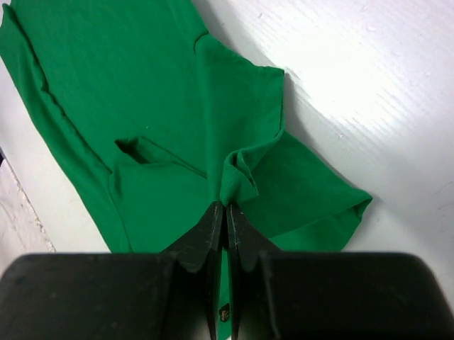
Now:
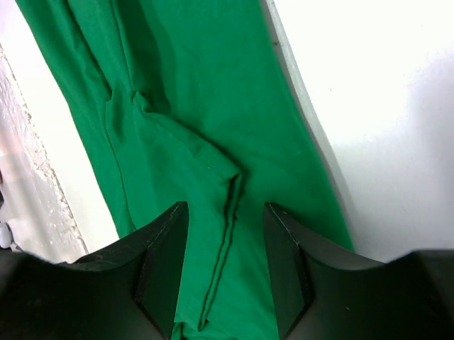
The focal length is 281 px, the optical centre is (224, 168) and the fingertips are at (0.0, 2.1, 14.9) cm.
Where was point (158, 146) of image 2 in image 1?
[155, 185]
